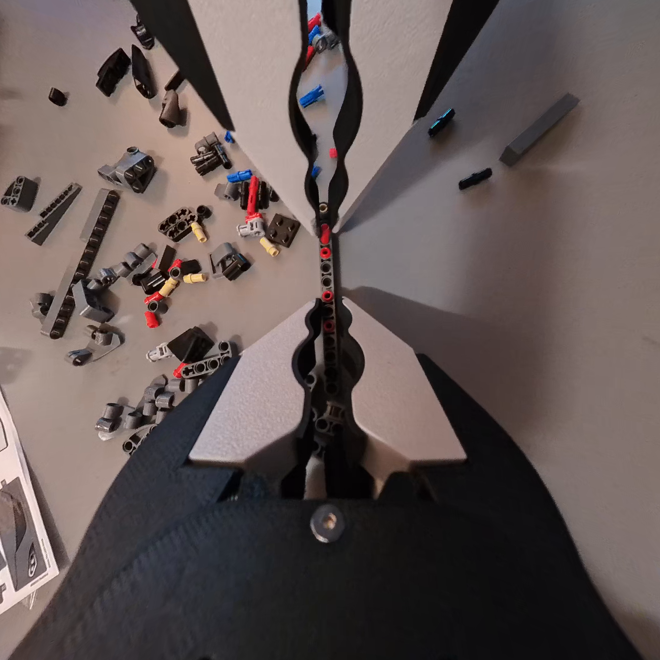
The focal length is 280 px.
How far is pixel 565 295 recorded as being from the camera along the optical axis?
136 mm

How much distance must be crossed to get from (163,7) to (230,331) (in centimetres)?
12.5

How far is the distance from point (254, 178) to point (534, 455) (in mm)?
208

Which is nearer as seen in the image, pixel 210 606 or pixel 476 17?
pixel 210 606

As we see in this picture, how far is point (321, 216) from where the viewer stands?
0.15 metres

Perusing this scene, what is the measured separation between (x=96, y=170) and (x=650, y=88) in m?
0.33

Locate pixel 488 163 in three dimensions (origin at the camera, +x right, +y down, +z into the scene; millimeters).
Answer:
(86, -91, 151)

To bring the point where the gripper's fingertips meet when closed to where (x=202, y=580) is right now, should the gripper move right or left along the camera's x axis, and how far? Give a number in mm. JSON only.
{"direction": "left", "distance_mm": 20}

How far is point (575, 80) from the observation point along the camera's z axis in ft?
0.49

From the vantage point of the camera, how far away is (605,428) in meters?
0.13

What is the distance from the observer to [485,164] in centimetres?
15.1

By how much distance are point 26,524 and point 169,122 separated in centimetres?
26.1

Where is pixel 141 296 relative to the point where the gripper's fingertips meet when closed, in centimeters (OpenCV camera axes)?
(-11.8, -0.6, 2.2)

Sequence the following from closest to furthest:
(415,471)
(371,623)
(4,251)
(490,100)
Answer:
(371,623) → (415,471) → (490,100) → (4,251)

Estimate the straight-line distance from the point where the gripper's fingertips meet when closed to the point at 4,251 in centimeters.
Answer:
23.9

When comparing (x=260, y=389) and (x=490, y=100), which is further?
(x=490, y=100)

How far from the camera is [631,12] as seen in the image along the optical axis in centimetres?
14.9

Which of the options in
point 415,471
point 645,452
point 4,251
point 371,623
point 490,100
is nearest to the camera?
point 371,623

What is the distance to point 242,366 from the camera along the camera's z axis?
9.0 centimetres

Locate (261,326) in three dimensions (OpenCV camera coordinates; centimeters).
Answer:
(-3.9, -0.2, 15.9)

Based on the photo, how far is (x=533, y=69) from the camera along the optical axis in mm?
154

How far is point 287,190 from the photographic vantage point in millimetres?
111

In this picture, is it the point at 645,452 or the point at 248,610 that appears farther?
the point at 645,452

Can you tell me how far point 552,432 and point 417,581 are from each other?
0.12m

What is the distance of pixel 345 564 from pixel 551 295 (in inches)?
5.98

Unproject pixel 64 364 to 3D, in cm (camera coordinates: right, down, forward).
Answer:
(-16.8, 2.2, 17.6)

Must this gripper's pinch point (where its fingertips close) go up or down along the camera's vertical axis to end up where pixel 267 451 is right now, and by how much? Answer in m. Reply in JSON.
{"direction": "down", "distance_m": 0.044}
